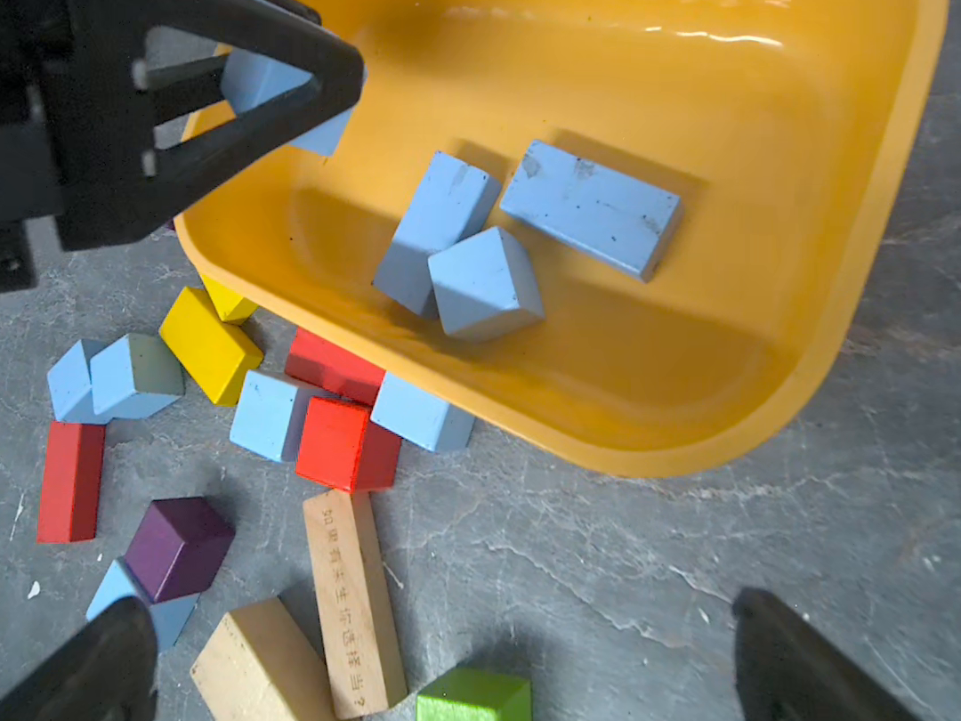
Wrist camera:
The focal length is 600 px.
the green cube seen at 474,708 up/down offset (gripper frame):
4.1 in down.
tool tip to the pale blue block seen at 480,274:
5.1 in.
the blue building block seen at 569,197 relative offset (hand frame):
1.8 in to the right, 0.6 in up and 5.7 in forward.
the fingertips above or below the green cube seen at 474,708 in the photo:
Above.
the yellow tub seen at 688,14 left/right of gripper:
Right.
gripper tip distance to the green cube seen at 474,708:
4.6 in.
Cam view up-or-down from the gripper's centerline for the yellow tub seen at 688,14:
Up.
